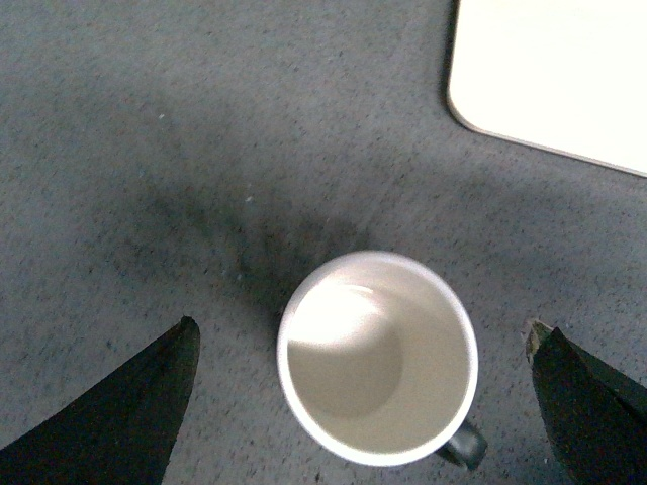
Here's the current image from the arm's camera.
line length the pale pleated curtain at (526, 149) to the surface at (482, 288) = no pale pleated curtain visible
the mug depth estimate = 250 mm
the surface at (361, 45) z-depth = 339 mm
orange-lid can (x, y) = no orange-lid can visible
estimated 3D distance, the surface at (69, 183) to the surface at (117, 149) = 39 mm
